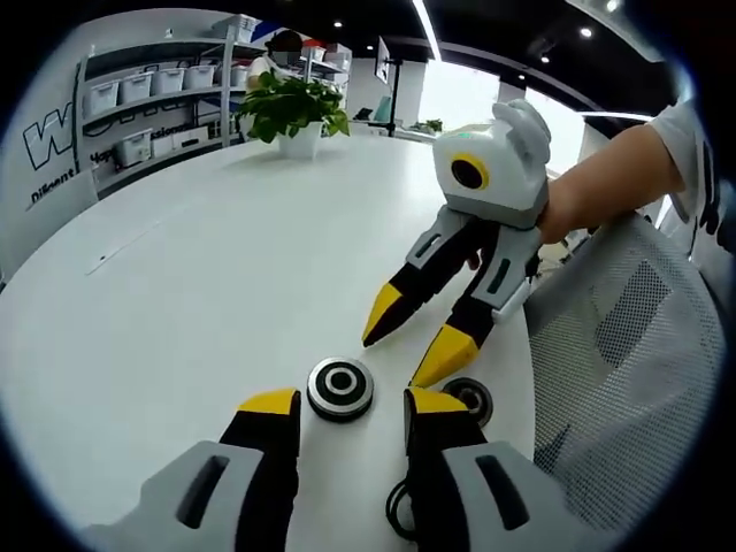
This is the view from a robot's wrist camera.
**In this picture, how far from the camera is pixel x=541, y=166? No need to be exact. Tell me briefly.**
In this image, the depth of pixel x=541, y=166 is roughly 11 centimeters.

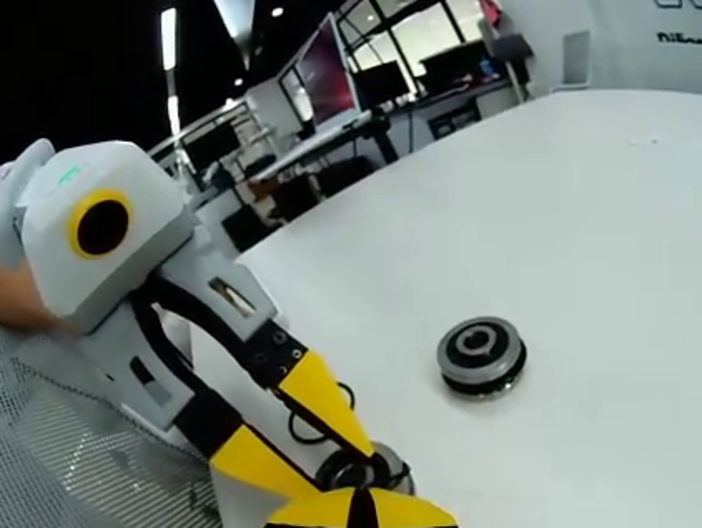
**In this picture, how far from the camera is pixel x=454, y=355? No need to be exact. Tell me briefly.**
In this image, the depth of pixel x=454, y=355 is roughly 16 centimeters.

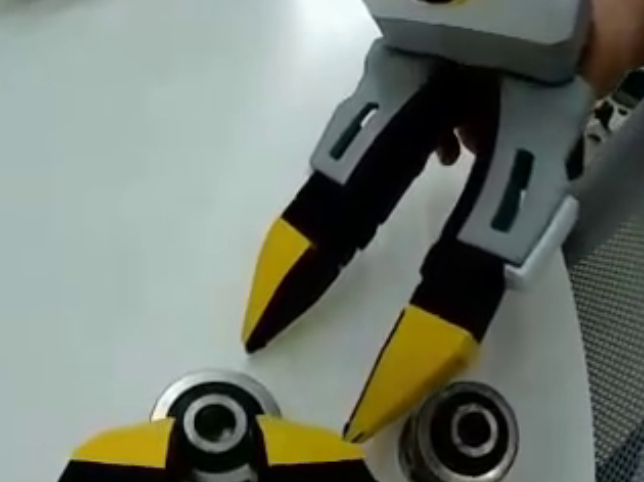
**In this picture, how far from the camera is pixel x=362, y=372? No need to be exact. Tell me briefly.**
In this image, the depth of pixel x=362, y=372 is roughly 17 centimeters.

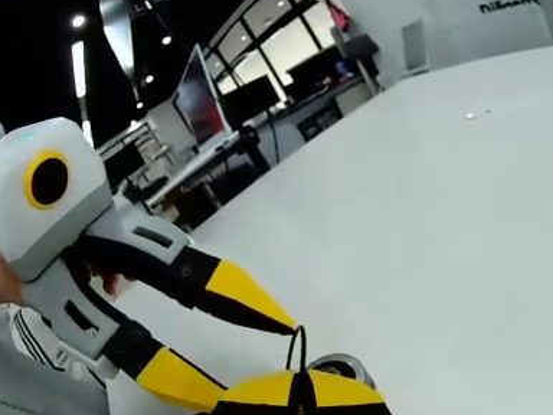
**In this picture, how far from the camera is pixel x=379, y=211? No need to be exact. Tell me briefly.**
In this image, the depth of pixel x=379, y=211 is roughly 29 centimeters.

